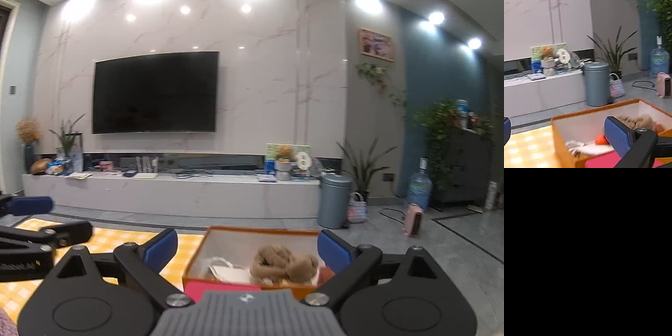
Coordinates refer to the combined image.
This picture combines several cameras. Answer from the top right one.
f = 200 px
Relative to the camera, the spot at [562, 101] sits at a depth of six feet.
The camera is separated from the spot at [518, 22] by six feet.
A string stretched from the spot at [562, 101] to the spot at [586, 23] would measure three feet.
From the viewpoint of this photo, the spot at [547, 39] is seven feet away.
